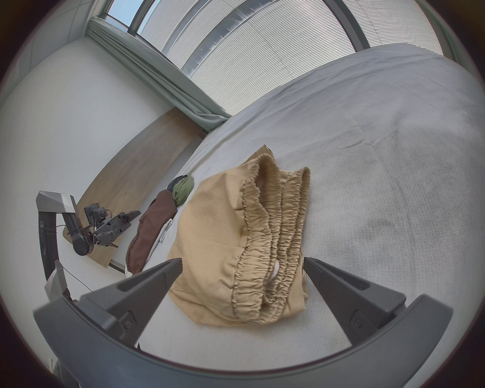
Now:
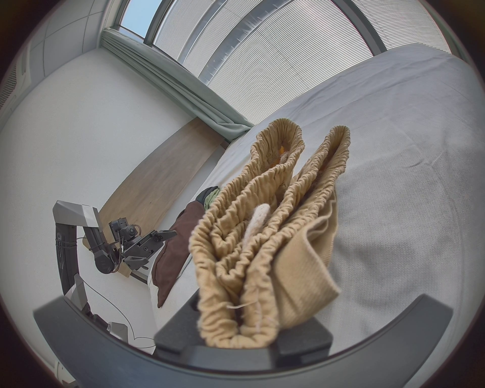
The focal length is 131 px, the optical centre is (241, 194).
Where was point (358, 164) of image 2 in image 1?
[297, 148]
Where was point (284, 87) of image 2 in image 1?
[262, 79]
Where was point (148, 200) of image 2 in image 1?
[124, 191]
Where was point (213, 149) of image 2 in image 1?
[190, 139]
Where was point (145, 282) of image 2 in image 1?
[122, 271]
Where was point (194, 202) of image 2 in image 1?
[165, 190]
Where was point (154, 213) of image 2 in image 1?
[130, 203]
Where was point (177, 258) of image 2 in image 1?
[146, 243]
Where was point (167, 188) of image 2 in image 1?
[143, 178]
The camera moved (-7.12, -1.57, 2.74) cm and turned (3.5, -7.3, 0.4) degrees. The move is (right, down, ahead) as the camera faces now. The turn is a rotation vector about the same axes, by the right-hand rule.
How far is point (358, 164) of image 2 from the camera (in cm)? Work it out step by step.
In image 1: (297, 148)
Lens distortion: too large to triangulate
Estimated depth ≈ 16.2 cm
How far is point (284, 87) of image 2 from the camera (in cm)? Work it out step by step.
In image 1: (262, 79)
Lens distortion: too large to triangulate
Estimated depth ≈ 83.9 cm
